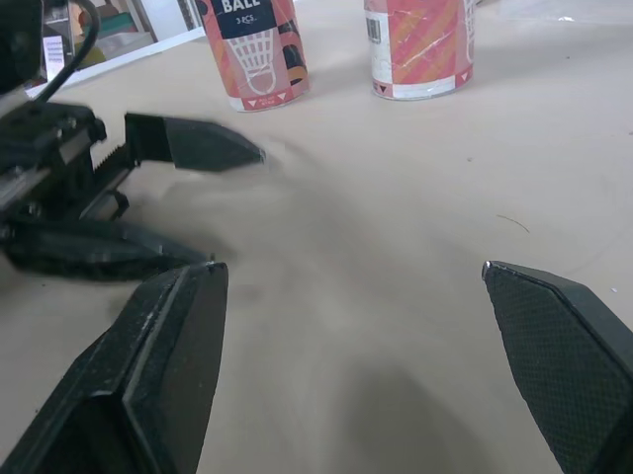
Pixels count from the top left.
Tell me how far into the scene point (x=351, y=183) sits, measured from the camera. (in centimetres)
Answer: The distance between the lens and point (x=351, y=183) is 18.8 cm.
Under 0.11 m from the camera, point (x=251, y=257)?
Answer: No.
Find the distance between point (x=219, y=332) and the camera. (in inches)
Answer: Point (x=219, y=332) lies at roughly 3.6 in from the camera.
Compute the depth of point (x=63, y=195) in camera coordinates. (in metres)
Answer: The depth of point (x=63, y=195) is 0.170 m.
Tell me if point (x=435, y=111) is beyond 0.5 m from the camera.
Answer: No.
